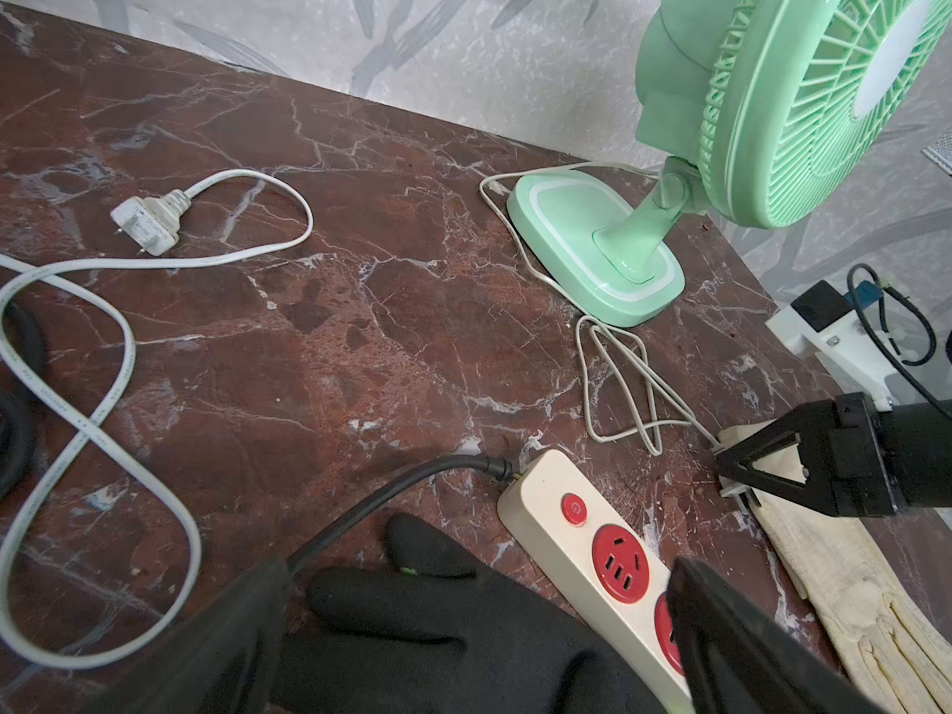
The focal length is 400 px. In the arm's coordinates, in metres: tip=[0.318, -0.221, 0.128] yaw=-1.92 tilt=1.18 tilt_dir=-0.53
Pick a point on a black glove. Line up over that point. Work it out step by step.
Black glove: at (435, 636)
Where the gripper would land: (379, 633)
Offset right in the image ≈ 0.024 m
Offset up in the image ≈ 0.000 m
Image right, in the arm's axes = (cos(yaw), sin(yaw)) = (cos(-1.92), sin(-1.92)) = (-0.342, -0.940)
Image up, in the arm's axes = (-sin(yaw), cos(yaw)) = (0.940, -0.342)
Move = offset right · image right + offset up · image up = 0.024 · (-0.342, -0.940) + 0.000 · (0.940, -0.342) = (-0.008, -0.023) m
Target = tip + move = (0.318, -0.221) + (-0.008, -0.023) = (0.310, -0.244) m
Distance to move = √((-0.008)² + (-0.023)²) = 0.024 m
Lined up to begin with (within 0.02 m)? 0.024 ≥ 0.02, so no
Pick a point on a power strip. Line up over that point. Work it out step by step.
Power strip: at (575, 556)
Where the gripper would land: (379, 633)
Offset right in the image ≈ 0.095 m
Offset up in the image ≈ 0.035 m
Image right, in the arm's axes = (cos(yaw), sin(yaw)) = (cos(-1.92), sin(-1.92)) = (-0.342, -0.940)
Image up, in the arm's axes = (-sin(yaw), cos(yaw)) = (0.940, -0.342)
Move = offset right · image right + offset up · image up = 0.095 · (-0.342, -0.940) + 0.035 · (0.940, -0.342) = (0.000, -0.101) m
Target = tip + move = (0.318, -0.221) + (0.000, -0.101) = (0.318, -0.322) m
Distance to move = √(0.000² + (-0.101)²) = 0.101 m
Lined up to begin with (within 0.02 m)? 0.101 ≥ 0.02, so no
